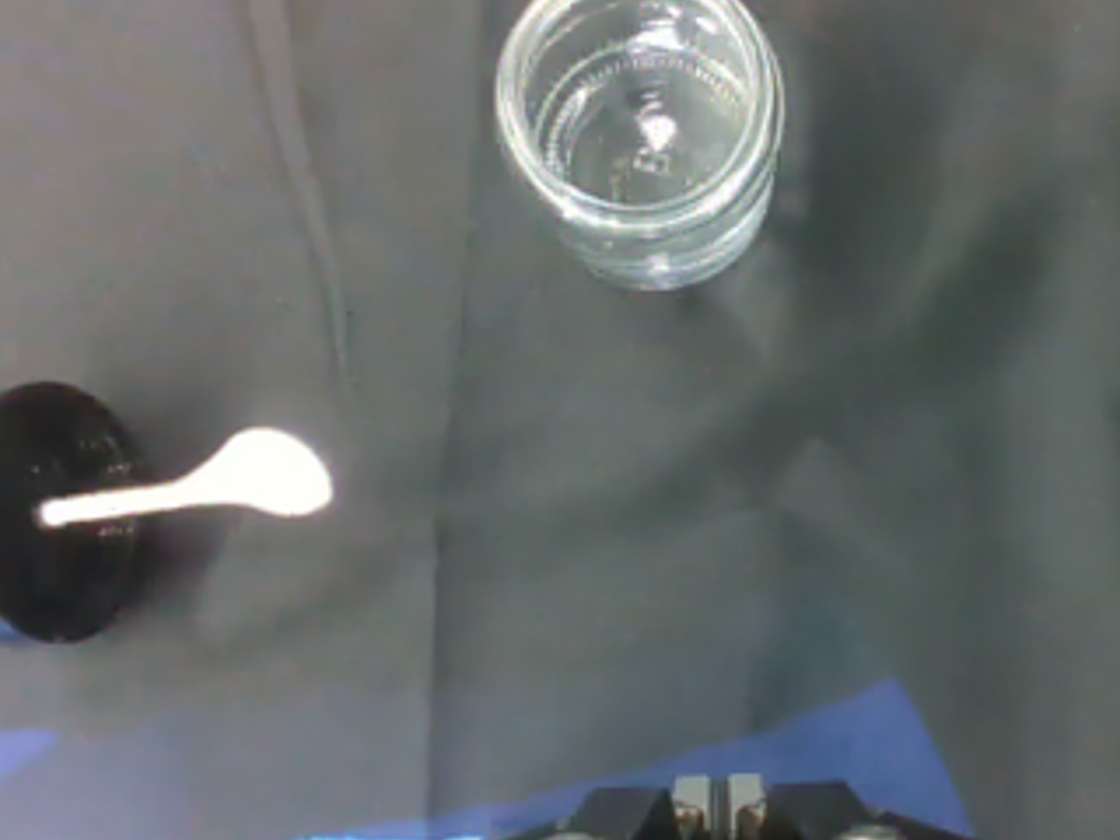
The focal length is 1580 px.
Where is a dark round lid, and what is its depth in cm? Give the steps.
Pixel: (50, 446)
Edges: (42, 382), (58, 641)
Size in pixels = sqrt((58 - 42)^2 + (641 - 382)^2) = 259 px
Actual size ≈ 6.2 cm
Depth = focal length * actual size / size in pixels = 1580 * 6.2 / 259 = 37.8 cm
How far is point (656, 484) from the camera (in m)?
0.426
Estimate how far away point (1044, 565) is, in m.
0.428
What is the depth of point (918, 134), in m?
0.430
